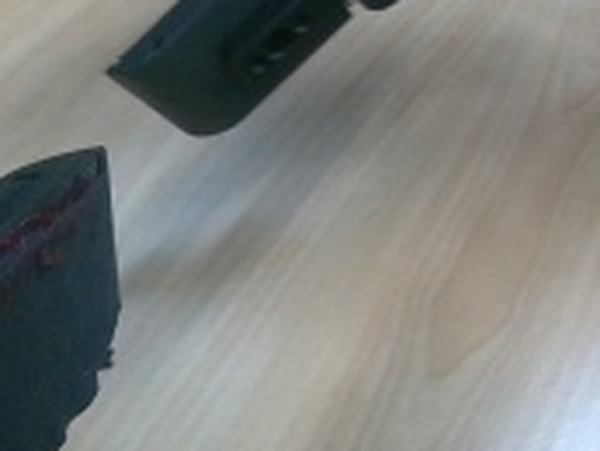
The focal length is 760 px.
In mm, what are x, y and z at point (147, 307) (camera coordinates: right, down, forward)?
(-44, 23, 226)

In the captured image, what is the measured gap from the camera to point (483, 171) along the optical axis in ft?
0.87

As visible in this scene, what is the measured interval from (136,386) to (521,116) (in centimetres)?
17.0

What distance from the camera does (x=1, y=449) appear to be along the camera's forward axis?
0.07 m

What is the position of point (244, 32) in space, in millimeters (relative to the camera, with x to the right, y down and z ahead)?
(-10, -34, 131)

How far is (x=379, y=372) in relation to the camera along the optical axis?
0.22 m

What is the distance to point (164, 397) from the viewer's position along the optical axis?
21.0 cm

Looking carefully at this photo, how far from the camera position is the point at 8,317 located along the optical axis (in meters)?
0.07

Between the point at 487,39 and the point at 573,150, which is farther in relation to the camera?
the point at 487,39

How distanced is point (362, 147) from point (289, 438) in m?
0.11

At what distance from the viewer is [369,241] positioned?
0.801 feet

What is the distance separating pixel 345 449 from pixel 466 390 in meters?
0.04

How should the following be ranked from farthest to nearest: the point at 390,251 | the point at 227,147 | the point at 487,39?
the point at 487,39, the point at 227,147, the point at 390,251

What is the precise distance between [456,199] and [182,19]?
0.15 meters

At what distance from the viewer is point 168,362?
8.51 inches

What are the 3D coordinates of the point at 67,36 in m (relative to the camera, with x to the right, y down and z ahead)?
(-0.089, -0.073, 0.291)

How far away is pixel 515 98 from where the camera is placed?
0.29 m

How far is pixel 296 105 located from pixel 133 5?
84 millimetres

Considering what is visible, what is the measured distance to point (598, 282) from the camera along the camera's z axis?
0.788 feet

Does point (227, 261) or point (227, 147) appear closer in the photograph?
point (227, 261)

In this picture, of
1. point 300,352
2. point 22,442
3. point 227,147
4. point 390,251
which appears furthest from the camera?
point 227,147

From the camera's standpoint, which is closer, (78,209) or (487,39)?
(78,209)

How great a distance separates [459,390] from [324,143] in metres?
0.10
